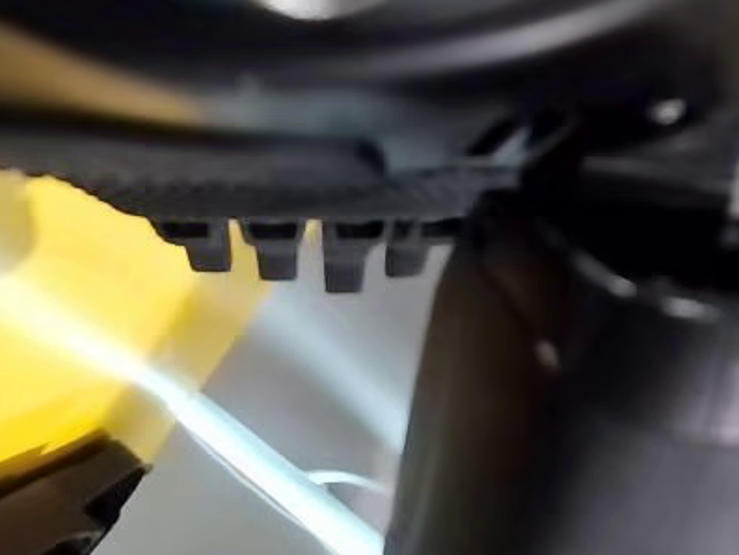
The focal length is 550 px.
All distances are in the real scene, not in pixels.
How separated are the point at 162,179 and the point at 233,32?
19 millimetres

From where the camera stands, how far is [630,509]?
49mm

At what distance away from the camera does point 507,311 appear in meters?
0.055

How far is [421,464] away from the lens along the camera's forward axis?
0.068 m

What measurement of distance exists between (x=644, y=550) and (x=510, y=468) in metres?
0.013

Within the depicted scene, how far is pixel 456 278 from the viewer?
6.3 centimetres

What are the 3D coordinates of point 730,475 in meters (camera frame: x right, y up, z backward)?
(0.030, -0.016, -0.047)

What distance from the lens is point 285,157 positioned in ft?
0.187

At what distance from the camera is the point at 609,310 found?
0.048m

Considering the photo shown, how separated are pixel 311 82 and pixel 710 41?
3.4 cm

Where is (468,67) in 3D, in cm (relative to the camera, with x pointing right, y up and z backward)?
(0.8, 1.8, -5.2)

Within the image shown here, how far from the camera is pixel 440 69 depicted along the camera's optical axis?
5.1 cm

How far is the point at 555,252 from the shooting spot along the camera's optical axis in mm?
52

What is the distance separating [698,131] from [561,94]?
1.3 centimetres

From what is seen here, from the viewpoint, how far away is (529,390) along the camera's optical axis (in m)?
0.053

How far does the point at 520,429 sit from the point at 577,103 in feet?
0.101

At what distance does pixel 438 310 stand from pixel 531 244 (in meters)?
0.016

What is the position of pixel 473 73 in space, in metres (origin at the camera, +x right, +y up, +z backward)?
(0.009, 0.018, -0.052)
